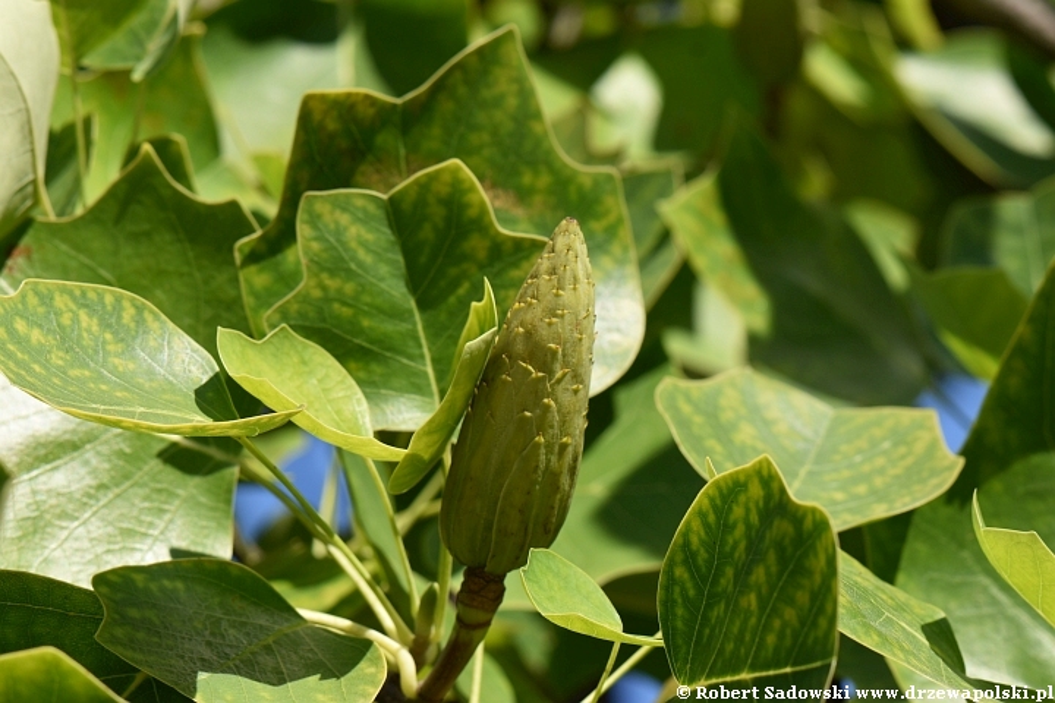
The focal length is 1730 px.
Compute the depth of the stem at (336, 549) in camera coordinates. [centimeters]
The distance from the camera to the stem at (336, 549) is 32.6 centimetres.
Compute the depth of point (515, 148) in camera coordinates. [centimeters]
The distance from the camera to point (515, 148) is 36.0 centimetres.
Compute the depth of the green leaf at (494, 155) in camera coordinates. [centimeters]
The distance from the camera to the green leaf at (494, 155) is 35.9 centimetres.
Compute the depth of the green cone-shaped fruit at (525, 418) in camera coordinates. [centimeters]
The distance from the camera to the green cone-shaped fruit at (525, 418) is 28.9 centimetres.
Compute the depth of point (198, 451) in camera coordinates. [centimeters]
The distance from the camera to point (198, 451) is 35.2 centimetres.
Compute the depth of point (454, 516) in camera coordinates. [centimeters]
The distance from the camera to point (454, 516) is 30.0 centimetres.
